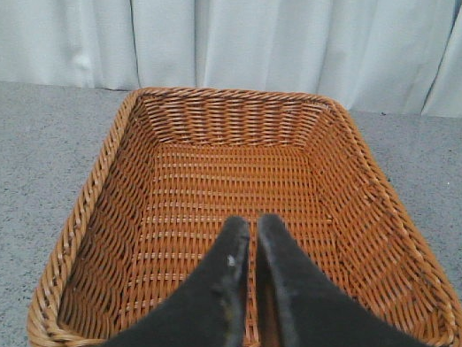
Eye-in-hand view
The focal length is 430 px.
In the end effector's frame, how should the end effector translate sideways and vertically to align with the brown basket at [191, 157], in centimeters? You'd move 6.0 centimeters left and 10.8 centimeters down.
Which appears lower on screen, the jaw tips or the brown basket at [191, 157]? The jaw tips are lower in the picture.
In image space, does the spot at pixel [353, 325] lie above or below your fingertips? In the photo, the spot at pixel [353, 325] is below the fingertips.
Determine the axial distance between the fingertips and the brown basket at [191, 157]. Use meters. Roughly 0.341 meters ahead of the tips.
